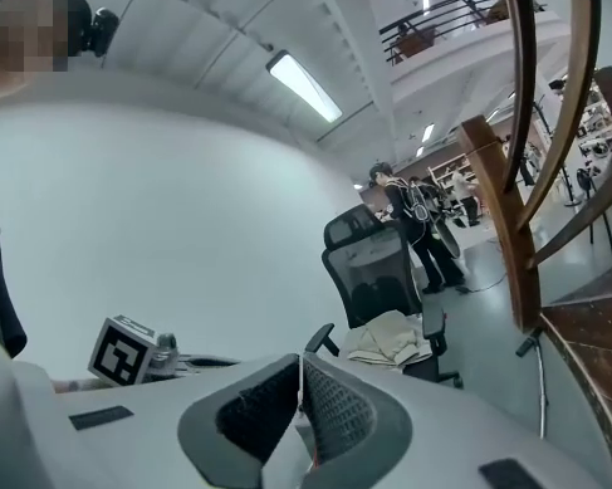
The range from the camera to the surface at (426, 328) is 607 millimetres.
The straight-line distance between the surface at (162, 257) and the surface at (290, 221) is 962 millimetres.
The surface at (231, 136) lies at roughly 1286 millimetres from the camera.
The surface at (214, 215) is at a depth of 907 millimetres.
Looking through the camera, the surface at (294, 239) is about 1403 millimetres away.
